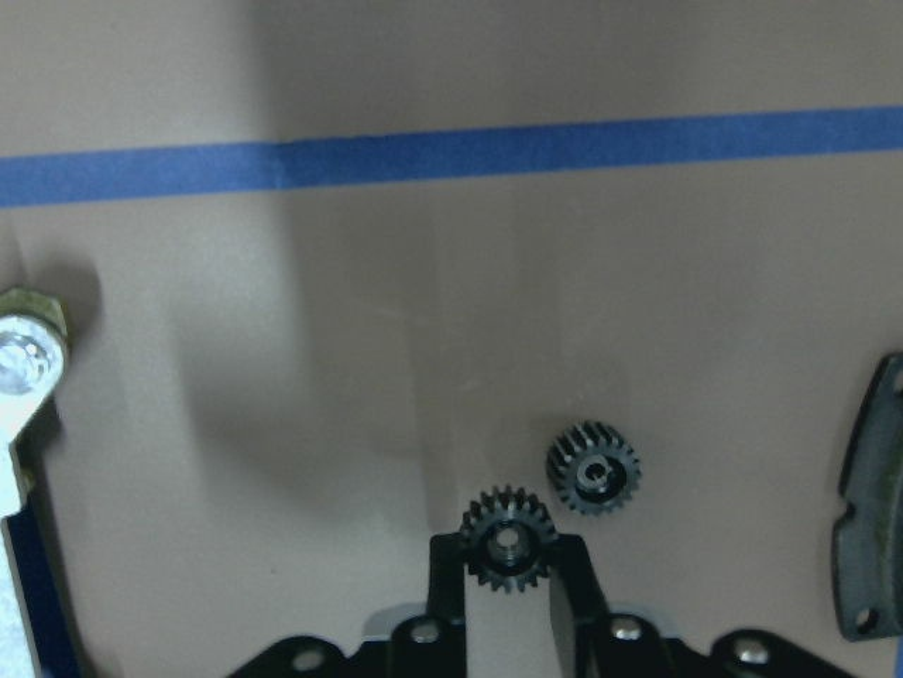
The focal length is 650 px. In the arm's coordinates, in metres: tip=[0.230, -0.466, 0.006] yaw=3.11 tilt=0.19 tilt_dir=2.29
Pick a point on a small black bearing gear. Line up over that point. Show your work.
Small black bearing gear: at (590, 462)
Spot straight below the gripper: (506, 576)
Offset right in the picture: about 0.020 m
Offset up in the picture: about 0.029 m
Picture right, in the arm's axes = (cos(yaw), sin(yaw)) = (cos(3.11), sin(3.11)) = (-1.000, 0.032)
Picture up, in the arm's axes = (-sin(yaw), cos(yaw)) = (-0.032, -1.000)
Move = offset right * picture right + offset up * picture up = 0.020 * (-1.000, 0.032) + 0.029 * (-0.032, -1.000) = (-0.021, -0.028) m
New position = tip + move = (0.230, -0.466) + (-0.021, -0.028) = (0.209, -0.494) m
Length of the move = sqrt((-0.021)^2 + (-0.028)^2) = 0.035 m
Lined up already (within 0.02 m)? 0.035 >= 0.02, so no
